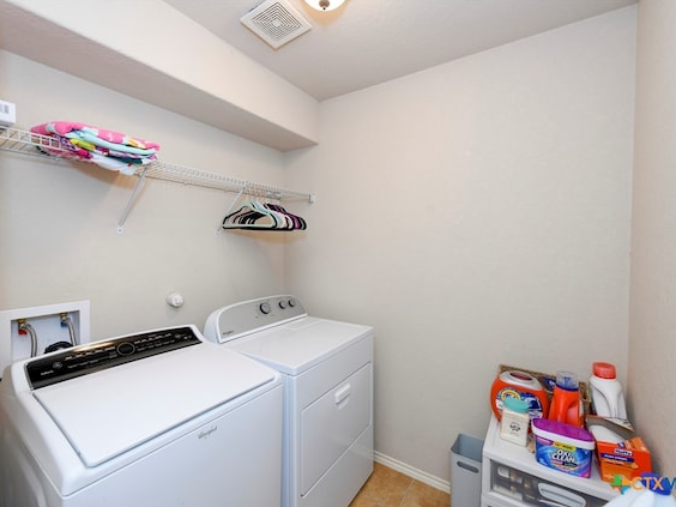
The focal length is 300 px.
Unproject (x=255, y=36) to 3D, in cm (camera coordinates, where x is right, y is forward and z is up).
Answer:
(-43, 152, 113)

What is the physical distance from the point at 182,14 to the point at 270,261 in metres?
1.54

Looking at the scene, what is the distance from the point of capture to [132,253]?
4.88ft

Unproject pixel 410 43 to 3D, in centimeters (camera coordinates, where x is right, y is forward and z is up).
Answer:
(39, 161, 113)

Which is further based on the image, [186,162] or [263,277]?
[263,277]

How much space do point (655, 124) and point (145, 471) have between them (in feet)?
6.53

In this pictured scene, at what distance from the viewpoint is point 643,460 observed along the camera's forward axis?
102 cm

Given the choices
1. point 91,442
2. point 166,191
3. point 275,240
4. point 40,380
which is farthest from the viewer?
point 275,240

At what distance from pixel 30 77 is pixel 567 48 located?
2417 millimetres

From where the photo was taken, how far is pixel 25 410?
82 cm

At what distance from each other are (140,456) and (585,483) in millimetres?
1458

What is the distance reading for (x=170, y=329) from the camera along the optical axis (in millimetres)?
1443

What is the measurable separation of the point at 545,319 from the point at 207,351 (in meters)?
1.68

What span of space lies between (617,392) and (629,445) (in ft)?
0.90

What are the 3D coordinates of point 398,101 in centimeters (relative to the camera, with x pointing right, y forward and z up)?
(39, 193, 99)

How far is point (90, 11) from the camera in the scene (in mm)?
1076

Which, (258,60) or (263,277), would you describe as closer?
(258,60)

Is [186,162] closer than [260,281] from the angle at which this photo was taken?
Yes

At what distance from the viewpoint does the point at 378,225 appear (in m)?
2.02

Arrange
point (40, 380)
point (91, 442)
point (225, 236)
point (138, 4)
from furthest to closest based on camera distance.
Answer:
point (225, 236), point (138, 4), point (40, 380), point (91, 442)

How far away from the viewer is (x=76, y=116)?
130cm

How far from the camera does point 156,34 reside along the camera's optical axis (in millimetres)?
1275

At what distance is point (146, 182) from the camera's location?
1.55 meters
